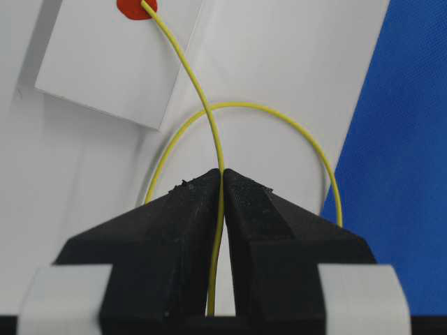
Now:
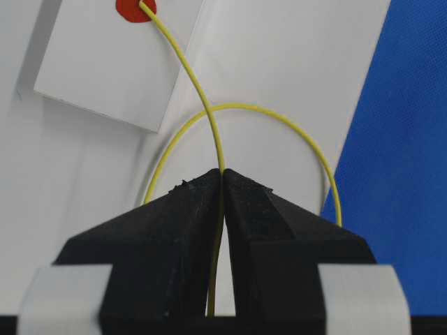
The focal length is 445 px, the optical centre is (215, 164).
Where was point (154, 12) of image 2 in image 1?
[155, 10]
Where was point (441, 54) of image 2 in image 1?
[440, 53]
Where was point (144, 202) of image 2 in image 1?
[145, 202]
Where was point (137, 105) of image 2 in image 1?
[137, 104]
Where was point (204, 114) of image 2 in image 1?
[203, 114]
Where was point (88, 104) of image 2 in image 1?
[88, 103]
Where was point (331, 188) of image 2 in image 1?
[331, 186]
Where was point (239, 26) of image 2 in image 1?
[239, 25]
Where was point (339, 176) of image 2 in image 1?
[339, 175]
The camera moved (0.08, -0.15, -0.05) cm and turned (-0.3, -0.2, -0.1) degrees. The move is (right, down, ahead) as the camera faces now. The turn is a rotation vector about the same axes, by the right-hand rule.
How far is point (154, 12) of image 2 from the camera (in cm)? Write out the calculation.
Match in image 1: (155, 10)
Lens distortion: small
Without the rotation = (155, 10) rotated by (0.3, 0.2, 0.1) degrees = (157, 7)
Disparity in y = 7 - 12 = -5 px, too small to triangulate
Depth ≈ 18.3 cm
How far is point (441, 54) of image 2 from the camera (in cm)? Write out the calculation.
Match in image 1: (440, 53)
Lens distortion: small
Without the rotation = (440, 53) rotated by (0.3, 0.2, 0.1) degrees = (442, 51)
Disparity in y = 51 - 54 = -3 px, too small to triangulate
Depth ≈ 23.0 cm
